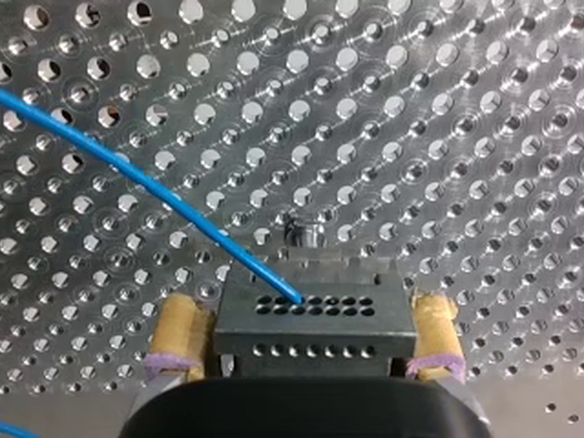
how far away is pixel (473, 285) from the camera in this shot
(Unit: inches) Leave out the unit.

10.9

how far away is pixel (573, 145) from the camera in this shot
(Unit: inches) Leave out the unit.

9.6

how far away is pixel (161, 75) from the camera in this shot
(Unit: inches) Leave out the unit.

9.0

how far away is pixel (453, 135) from the camera in this shot
(Unit: inches) Leave out the unit.

9.5

how far away is pixel (230, 219) from the camera in this shot
(Unit: inches) Leave out the unit.

10.2

how far away is pixel (515, 72) from the camera in this shot
(Unit: inches) Leave out the unit.

9.1

What's the distance between pixel (39, 256) and pixel (453, 135)? (Unit: inches) Leave out the unit.

8.0

